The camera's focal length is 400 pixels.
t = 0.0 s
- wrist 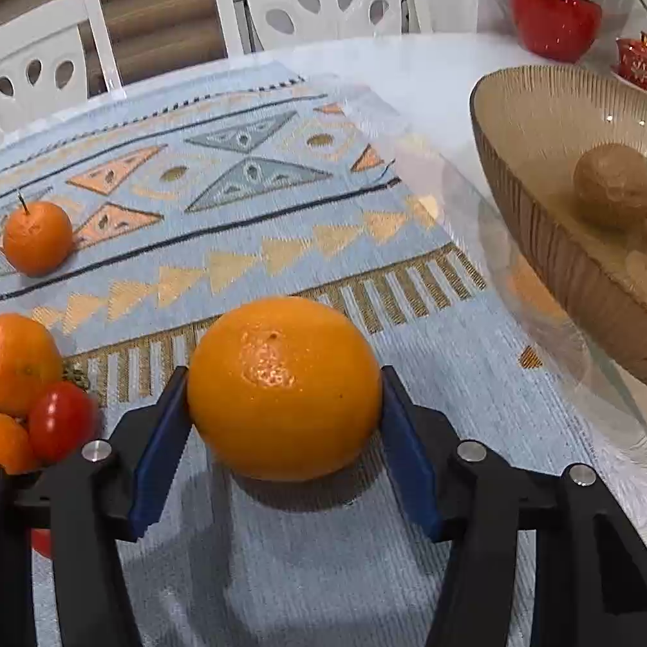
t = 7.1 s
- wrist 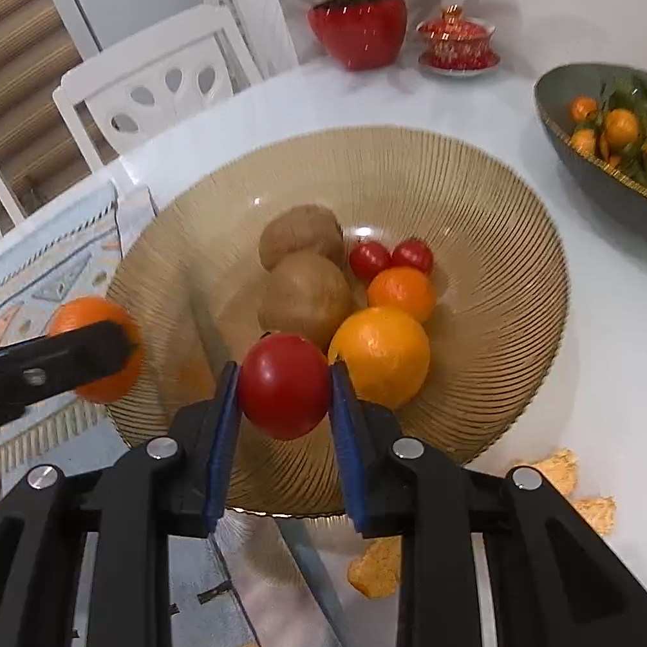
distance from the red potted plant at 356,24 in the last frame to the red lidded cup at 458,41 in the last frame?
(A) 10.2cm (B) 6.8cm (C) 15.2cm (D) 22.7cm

(C) 15.2cm

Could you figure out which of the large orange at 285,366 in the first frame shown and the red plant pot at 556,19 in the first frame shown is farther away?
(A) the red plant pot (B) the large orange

(A) the red plant pot

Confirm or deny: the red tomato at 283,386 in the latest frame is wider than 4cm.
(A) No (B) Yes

(A) No

